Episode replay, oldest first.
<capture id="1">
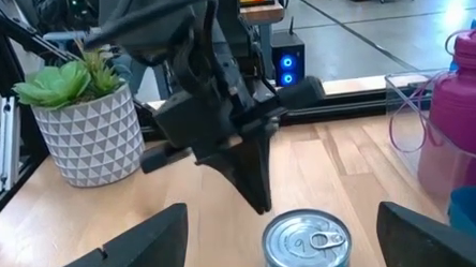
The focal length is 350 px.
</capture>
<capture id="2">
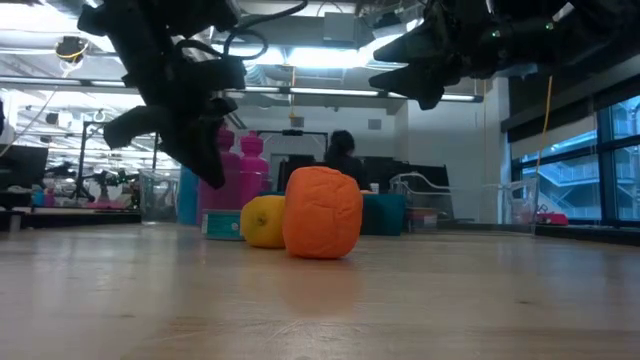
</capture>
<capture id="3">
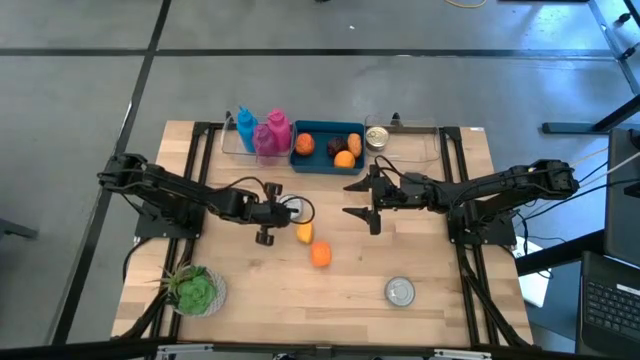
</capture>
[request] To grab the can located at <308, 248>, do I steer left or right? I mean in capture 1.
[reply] right
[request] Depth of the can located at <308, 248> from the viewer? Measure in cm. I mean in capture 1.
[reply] 33.0 centimetres
